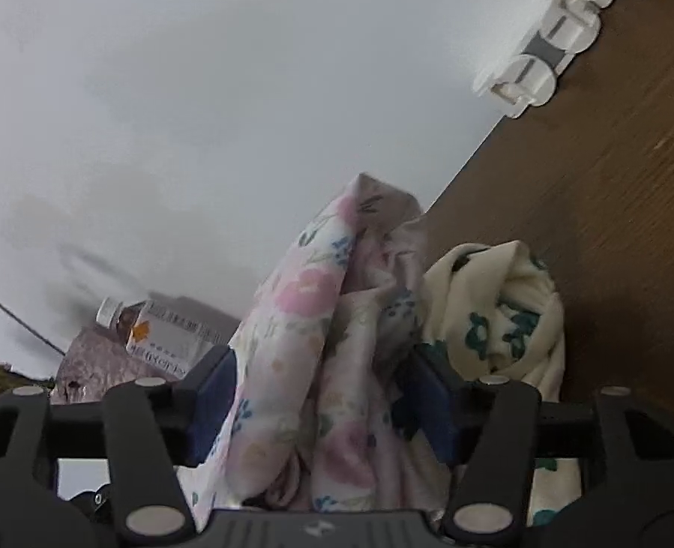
(1) Please tell me the depth of the spot at pixel column 271, row 256 as seen from the camera. Answer in a sentence.
Solution: The z-distance from the camera to the spot at pixel column 271, row 256 is 0.495 meters.
(2) Pick the nearer of the spot at pixel column 520, row 164 and the spot at pixel column 178, row 152. Answer in a sentence.
Solution: Looking at the spot at pixel column 520, row 164 and the spot at pixel column 178, row 152, the camera sits closer to the spot at pixel column 520, row 164.
(3) Q: distance between the small white plastic clip at column 543, row 52 and the spot at pixel column 178, row 152? Answer in a sentence.
Solution: The vector from the small white plastic clip at column 543, row 52 to the spot at pixel column 178, row 152 has a length of 0.286 meters.
(4) How far away does the spot at pixel column 482, row 500 sit from the point where this was shot? Answer in a sentence.
Solution: Seen from the camera, the spot at pixel column 482, row 500 lies at a depth of 0.063 meters.
(5) What's the depth of the small white plastic clip at column 543, row 52 in this frame? Answer in a sentence.
Solution: The distance between the camera and the small white plastic clip at column 543, row 52 comes out to 0.272 meters.
(6) Compute the depth of the spot at pixel column 534, row 202 in camera coordinates. Answer in a sentence.
Solution: From where the picture was taken, the spot at pixel column 534, row 202 is about 0.268 meters away.
(7) distance from camera to the spot at pixel column 62, row 89? Answer in a sentence.
Solution: The distance between the camera and the spot at pixel column 62, row 89 comes out to 0.397 meters.
